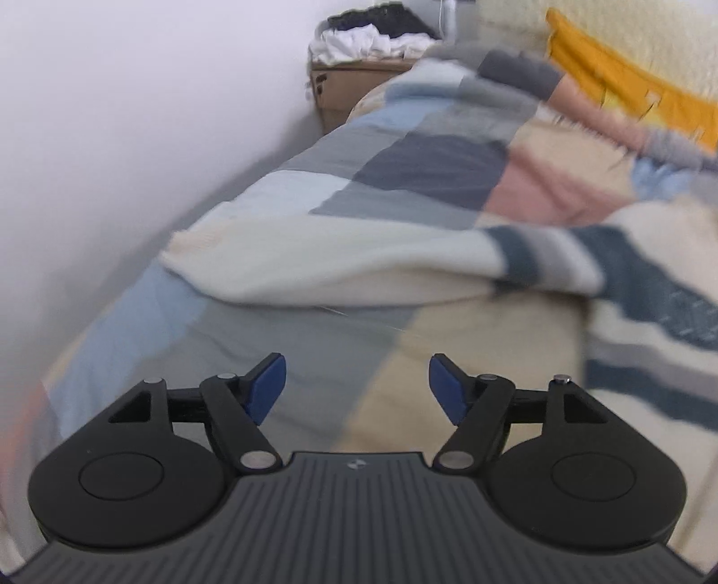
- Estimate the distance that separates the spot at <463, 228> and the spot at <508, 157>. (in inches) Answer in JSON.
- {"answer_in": 7.2}
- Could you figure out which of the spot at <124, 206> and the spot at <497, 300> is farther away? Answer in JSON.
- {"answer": "spot at <124, 206>"}
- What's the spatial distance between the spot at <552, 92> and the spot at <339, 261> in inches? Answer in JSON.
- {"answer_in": 23.2}
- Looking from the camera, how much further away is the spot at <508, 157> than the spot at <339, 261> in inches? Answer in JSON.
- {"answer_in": 7.3}
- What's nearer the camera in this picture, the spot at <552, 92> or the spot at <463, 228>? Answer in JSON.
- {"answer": "spot at <463, 228>"}
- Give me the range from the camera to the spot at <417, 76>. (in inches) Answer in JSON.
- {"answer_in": 24.1}
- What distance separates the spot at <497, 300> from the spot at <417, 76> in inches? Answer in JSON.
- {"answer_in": 22.3}
